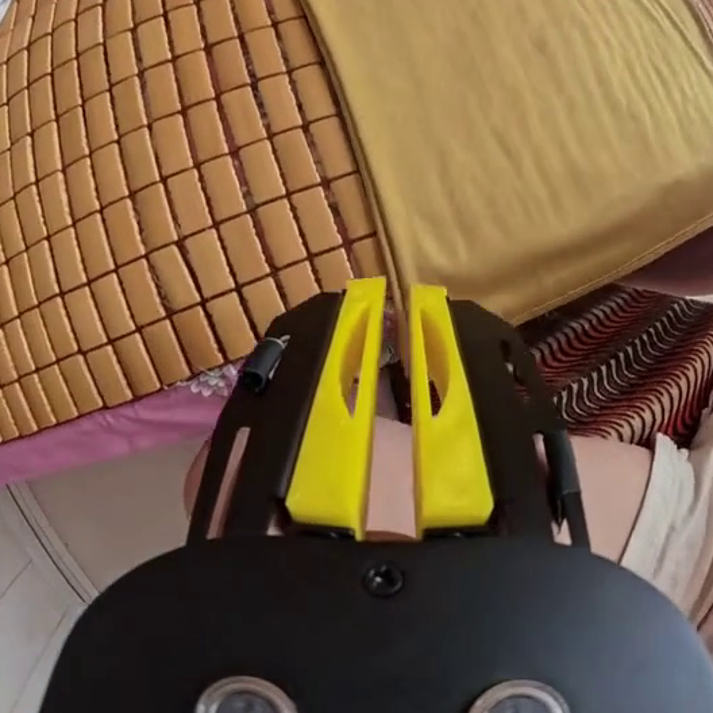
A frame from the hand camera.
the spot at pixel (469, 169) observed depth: 0.260m
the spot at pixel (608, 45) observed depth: 0.242m
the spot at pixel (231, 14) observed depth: 0.215m
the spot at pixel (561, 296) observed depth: 0.313m
